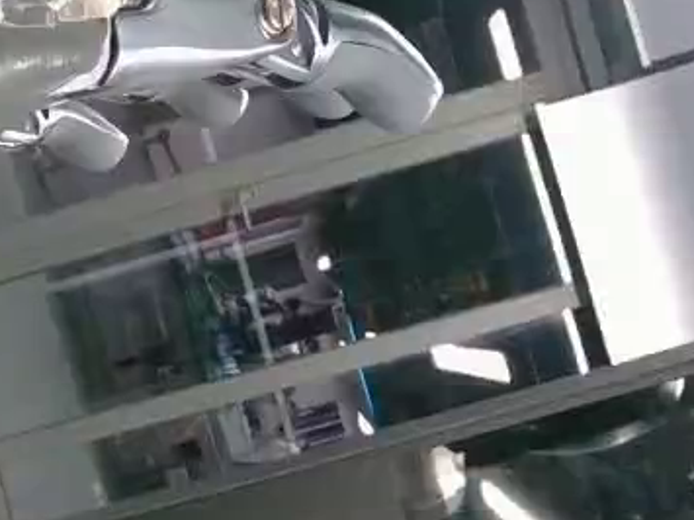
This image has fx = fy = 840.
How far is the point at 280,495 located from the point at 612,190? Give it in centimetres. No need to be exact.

The distance is about 214 centimetres.

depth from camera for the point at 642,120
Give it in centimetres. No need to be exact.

It's roughly 235 centimetres from the lens.

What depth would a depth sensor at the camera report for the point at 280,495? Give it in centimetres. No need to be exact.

The depth is 35 centimetres.

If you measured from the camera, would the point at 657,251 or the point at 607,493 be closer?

Going with the point at 607,493.

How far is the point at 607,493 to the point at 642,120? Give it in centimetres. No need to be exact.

It's about 214 centimetres.

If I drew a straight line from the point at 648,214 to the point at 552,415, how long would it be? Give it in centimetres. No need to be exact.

Roughly 210 centimetres.

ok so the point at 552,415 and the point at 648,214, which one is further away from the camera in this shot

Looks like the point at 648,214.

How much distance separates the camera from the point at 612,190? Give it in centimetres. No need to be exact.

It's 235 centimetres away.

